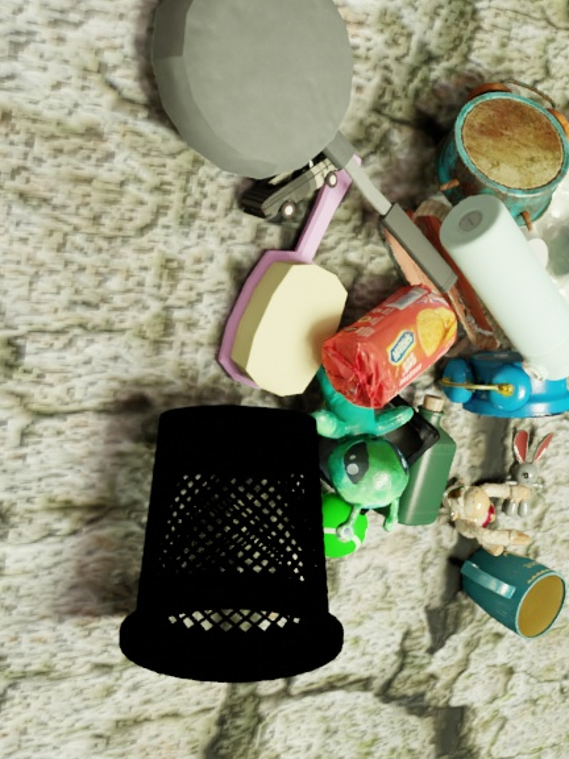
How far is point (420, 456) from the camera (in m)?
1.22
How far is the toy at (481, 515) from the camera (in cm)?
134.9
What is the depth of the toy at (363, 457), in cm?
113.5
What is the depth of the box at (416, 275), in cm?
119.2
